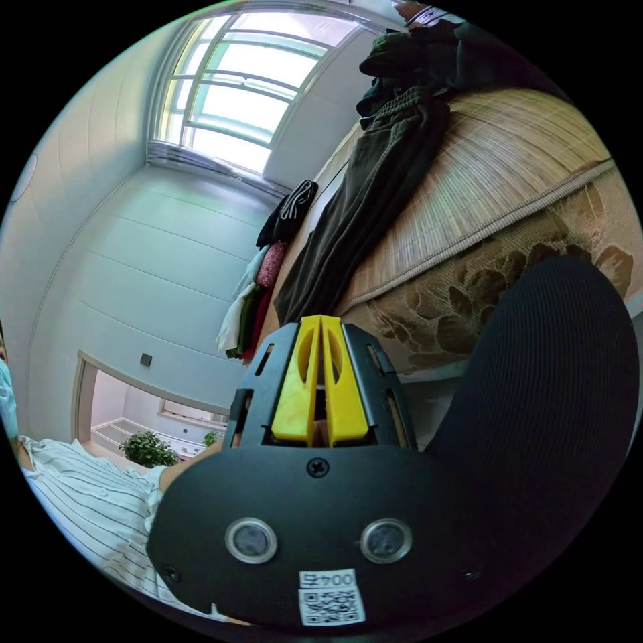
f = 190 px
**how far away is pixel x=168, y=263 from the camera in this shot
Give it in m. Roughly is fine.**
1.65 m

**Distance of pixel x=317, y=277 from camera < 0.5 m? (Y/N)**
Y

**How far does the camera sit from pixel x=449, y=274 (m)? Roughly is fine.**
0.16 m

